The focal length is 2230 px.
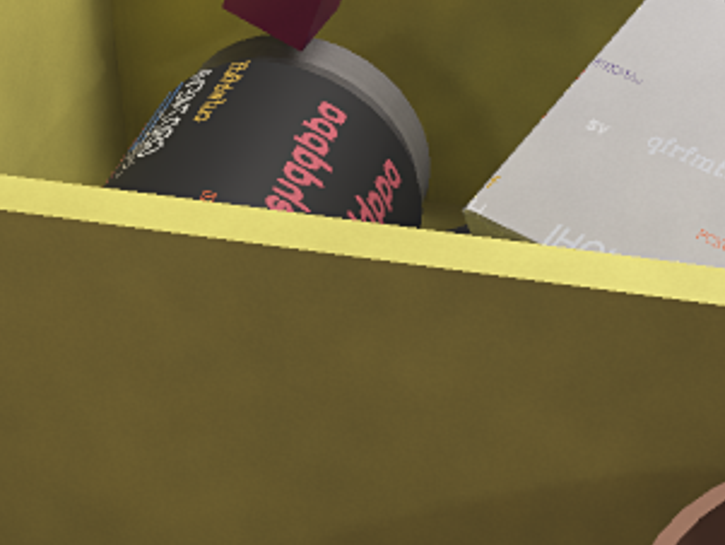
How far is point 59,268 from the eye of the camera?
373 mm

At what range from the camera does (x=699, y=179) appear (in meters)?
0.432

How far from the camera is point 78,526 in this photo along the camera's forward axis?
407 mm

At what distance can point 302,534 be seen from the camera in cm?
39.3

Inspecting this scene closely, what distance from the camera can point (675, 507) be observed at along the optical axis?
1.201ft

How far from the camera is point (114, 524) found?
404 mm

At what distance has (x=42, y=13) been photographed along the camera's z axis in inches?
20.94
